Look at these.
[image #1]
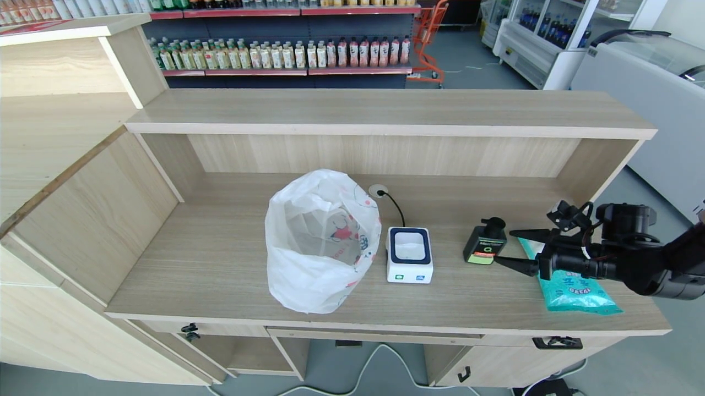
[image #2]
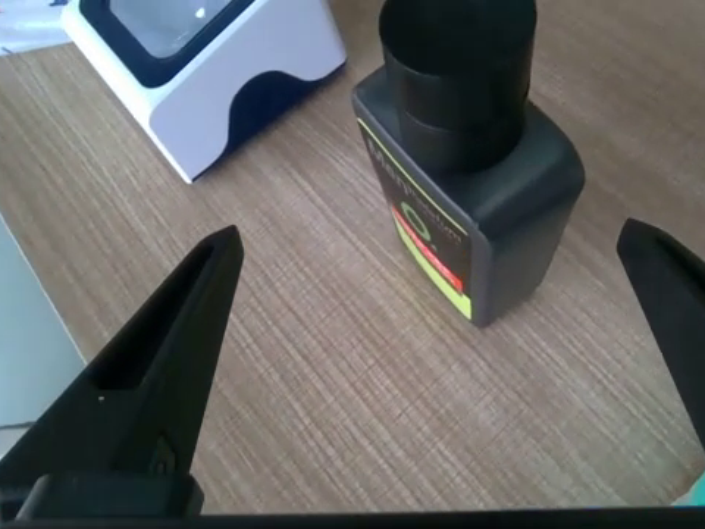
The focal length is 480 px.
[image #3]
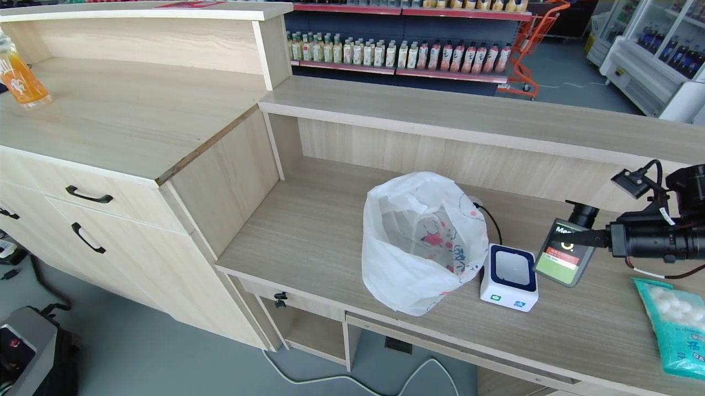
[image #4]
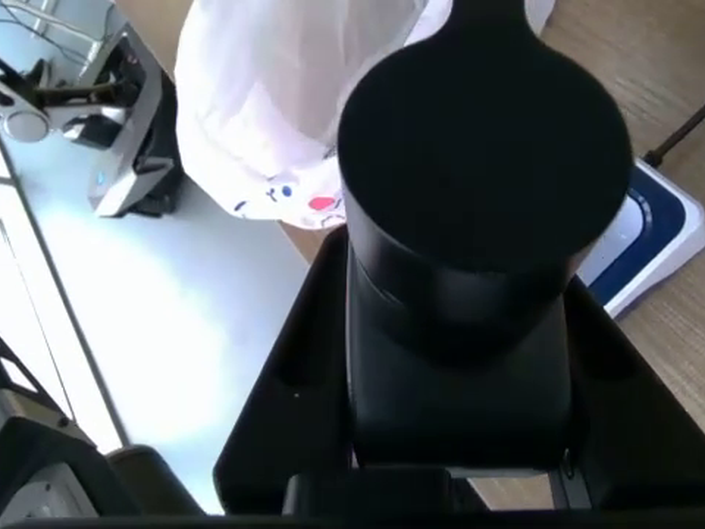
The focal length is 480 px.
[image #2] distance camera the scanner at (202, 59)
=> 8.3 in
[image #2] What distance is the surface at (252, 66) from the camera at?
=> 8.9 in
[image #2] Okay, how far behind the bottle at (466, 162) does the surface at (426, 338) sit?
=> 3.7 in
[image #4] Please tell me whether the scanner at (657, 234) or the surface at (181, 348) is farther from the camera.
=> The surface at (181, 348)
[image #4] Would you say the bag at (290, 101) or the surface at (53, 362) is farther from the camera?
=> The surface at (53, 362)
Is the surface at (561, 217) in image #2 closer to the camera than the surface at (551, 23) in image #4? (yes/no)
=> Yes
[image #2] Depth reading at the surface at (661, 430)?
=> 6.8 in
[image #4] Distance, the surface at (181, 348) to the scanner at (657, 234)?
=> 71.0 in
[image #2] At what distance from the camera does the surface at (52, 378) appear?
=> 44.2 in
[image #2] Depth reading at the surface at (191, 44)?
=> 8.4 in
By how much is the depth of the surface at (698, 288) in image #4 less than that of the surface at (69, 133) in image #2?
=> 2.6 in
